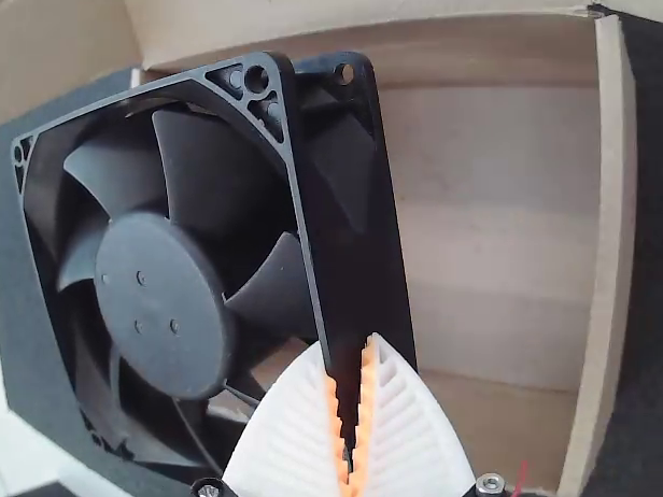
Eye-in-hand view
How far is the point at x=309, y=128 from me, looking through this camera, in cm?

About 12.7 cm

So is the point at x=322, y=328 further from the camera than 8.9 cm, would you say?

Yes

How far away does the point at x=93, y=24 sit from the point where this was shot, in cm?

About 18.5 cm

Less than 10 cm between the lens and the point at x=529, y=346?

No

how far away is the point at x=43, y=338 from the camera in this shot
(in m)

About 0.443 m

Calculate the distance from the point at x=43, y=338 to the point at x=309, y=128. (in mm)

About 411 mm

